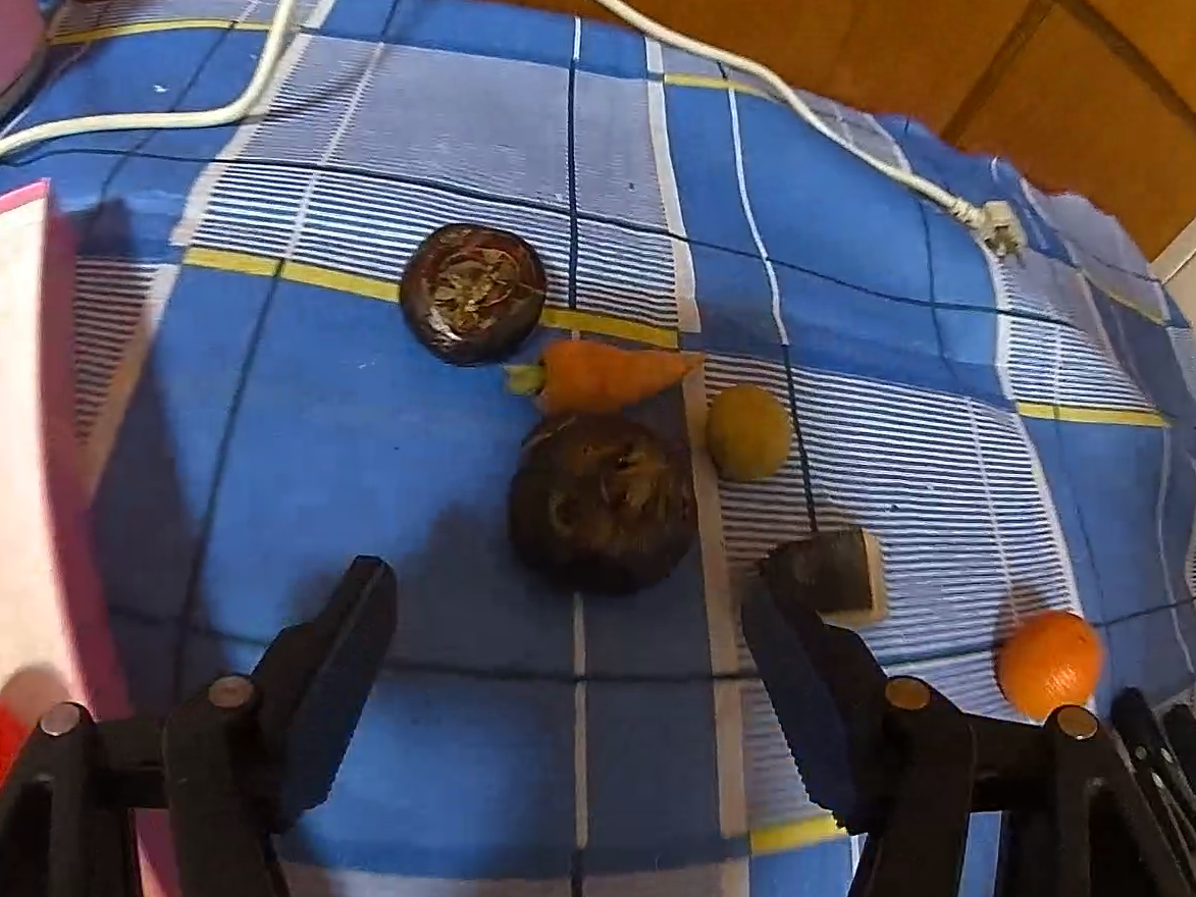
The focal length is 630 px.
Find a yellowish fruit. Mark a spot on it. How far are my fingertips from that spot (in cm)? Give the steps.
Where the fingertips would meet: pixel (567, 560), depth ≈ 13.1 cm
Yellowish fruit: pixel (746, 435), depth ≈ 17.6 cm
Ahead = object depth − fingertip depth = 17.6 − 13.1 = 4.5 cm
Right of the fingertips ≈ 5.2 cm
Down from the fingertips ≈ -2.4 cm
Total distance = √(ahead² + right² + down²) = √(4.5² + 5.2² + (-2.4)²) = 7.3 cm
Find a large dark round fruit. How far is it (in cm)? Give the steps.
Location: (600, 514)
Opposite edges: (509, 504), (694, 504)
Span in pixels = 694 − 509 = 185 px
Physical span ≈ 4.6 cm
Depth = focal length × physical span / span in pixels = 630 × 4.6 / 185 = 15.7 cm
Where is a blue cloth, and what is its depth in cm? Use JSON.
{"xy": [571, 799], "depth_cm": 12.5}
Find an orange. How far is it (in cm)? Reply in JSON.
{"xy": [1052, 656], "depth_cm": 14.5}
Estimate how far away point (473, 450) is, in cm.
16.8
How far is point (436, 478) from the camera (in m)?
0.16
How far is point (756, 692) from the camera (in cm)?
15.0
